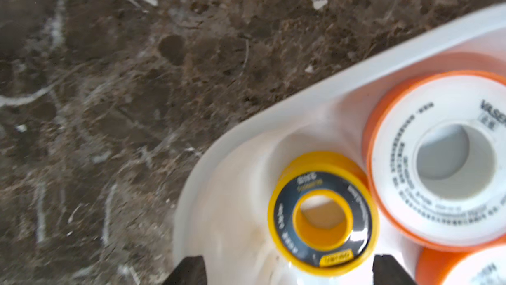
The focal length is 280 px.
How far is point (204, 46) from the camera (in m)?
0.156
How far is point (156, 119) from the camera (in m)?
0.167
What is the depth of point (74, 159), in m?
0.180
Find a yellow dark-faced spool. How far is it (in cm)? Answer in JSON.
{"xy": [327, 252], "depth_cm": 13.6}
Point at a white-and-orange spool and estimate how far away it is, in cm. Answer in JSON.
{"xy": [464, 119], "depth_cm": 11.3}
